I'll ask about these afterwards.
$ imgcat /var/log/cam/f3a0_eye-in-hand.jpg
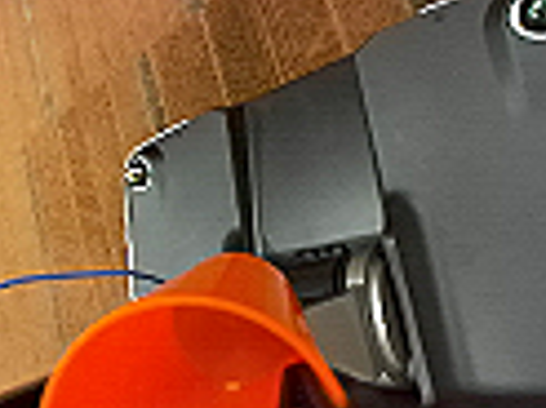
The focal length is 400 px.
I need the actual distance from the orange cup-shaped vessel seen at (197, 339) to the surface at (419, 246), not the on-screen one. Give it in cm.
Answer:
The distance is about 31.5 cm.
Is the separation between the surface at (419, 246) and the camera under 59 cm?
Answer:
yep
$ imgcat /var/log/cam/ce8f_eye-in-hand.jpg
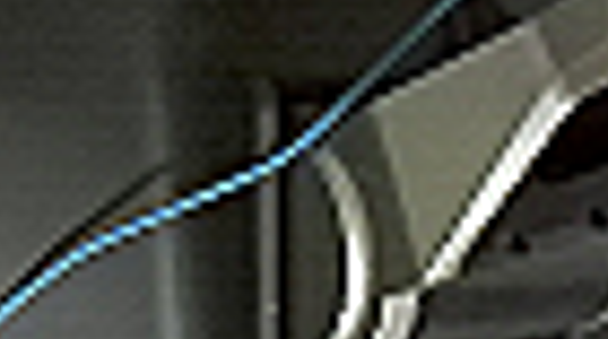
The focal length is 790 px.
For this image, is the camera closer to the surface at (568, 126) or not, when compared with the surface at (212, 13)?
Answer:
yep
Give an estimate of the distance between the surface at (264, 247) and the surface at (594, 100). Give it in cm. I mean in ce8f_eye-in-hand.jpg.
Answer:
Best guess: 15.0 cm.
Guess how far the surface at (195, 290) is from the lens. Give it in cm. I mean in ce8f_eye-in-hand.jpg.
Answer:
I'd estimate 37.0 cm.
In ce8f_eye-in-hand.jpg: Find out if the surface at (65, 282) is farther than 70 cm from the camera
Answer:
nope
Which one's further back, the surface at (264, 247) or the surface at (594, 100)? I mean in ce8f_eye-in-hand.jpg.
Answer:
The surface at (264, 247) is the more distant one.
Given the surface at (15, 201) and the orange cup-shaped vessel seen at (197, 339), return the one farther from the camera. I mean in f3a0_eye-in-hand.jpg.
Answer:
The surface at (15, 201) is the farther one.
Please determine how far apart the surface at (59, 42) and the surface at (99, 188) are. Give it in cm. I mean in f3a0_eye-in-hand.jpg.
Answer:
Close to 47.3 cm.
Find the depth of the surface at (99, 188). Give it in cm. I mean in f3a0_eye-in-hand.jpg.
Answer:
The camera is 109.3 cm from the surface at (99, 188).
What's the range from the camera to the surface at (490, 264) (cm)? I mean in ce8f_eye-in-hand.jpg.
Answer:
I'd say 34.0 cm.
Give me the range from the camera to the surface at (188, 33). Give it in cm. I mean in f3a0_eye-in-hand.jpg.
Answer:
I'd estimate 92.8 cm.
